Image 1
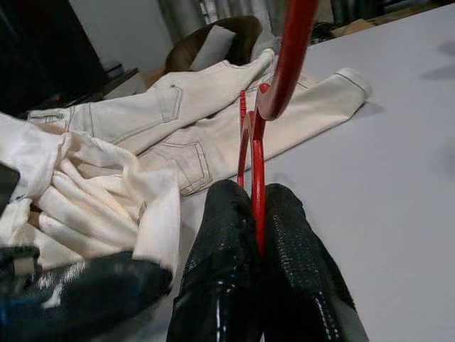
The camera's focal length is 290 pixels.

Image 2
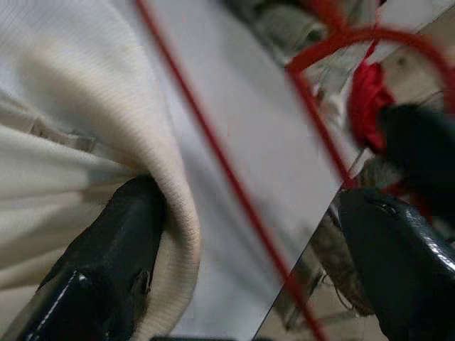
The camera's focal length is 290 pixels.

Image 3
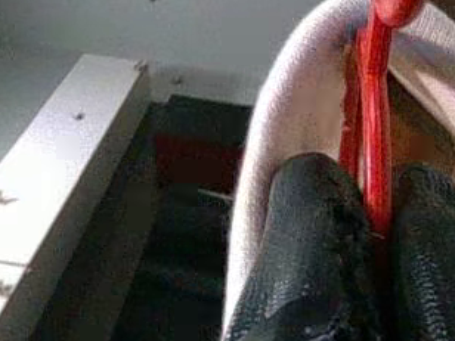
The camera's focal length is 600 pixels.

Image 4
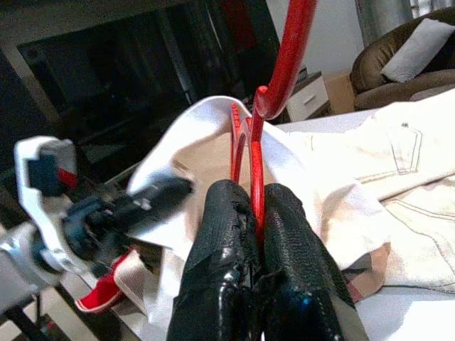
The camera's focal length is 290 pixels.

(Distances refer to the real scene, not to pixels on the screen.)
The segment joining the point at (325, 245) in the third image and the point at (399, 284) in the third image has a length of one centimetre.
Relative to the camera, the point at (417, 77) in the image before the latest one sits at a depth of eleven centimetres.
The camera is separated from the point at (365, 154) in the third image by eight centimetres.
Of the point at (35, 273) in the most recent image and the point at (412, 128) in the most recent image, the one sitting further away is the point at (412, 128) in the most recent image.
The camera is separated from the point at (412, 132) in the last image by forty-two centimetres.
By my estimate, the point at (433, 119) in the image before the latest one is twelve centimetres from the camera.
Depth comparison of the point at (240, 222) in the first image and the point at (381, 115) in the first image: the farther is the point at (381, 115) in the first image.
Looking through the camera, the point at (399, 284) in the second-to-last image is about seven centimetres away.
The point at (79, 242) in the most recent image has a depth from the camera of twenty-four centimetres.
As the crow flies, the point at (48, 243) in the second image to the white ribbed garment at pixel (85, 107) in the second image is four centimetres.
